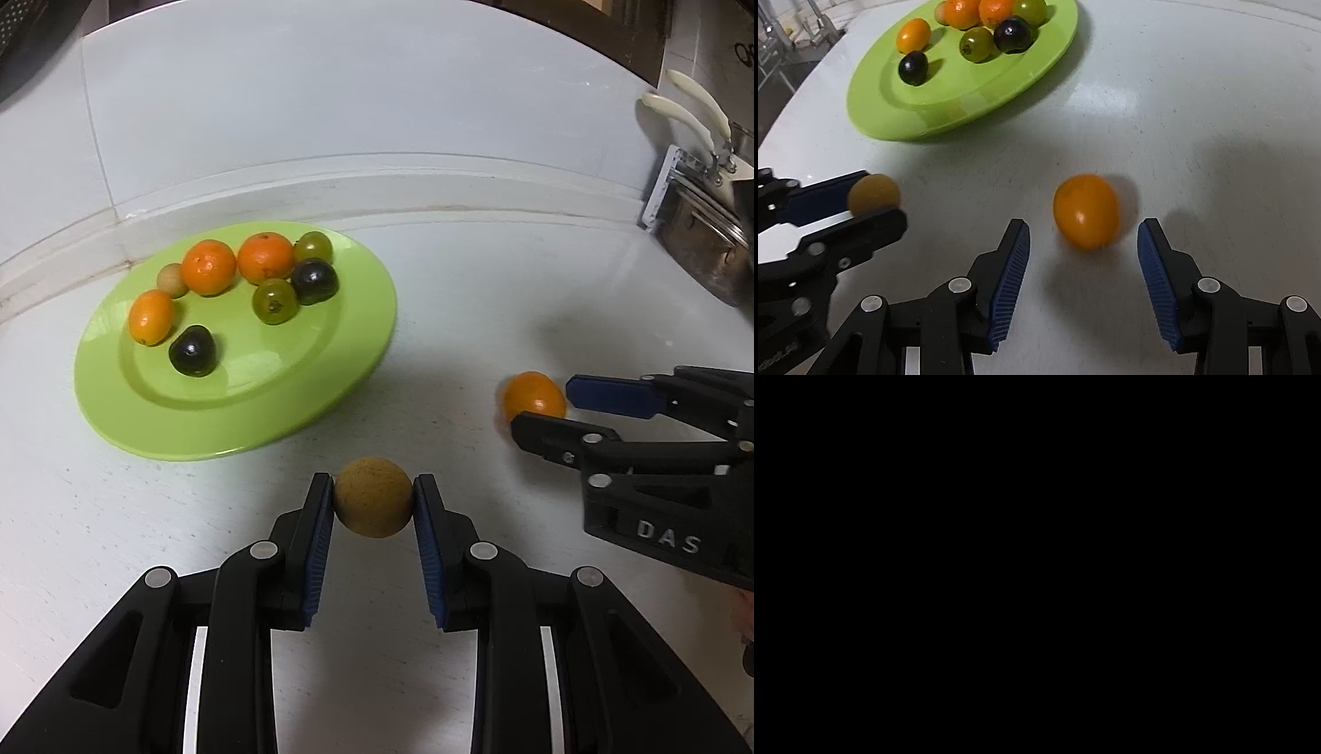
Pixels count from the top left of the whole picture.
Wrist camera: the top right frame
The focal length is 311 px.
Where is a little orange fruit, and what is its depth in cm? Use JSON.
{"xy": [1087, 217], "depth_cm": 12.7}
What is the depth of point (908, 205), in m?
0.167
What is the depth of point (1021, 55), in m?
0.224
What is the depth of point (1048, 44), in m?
0.213
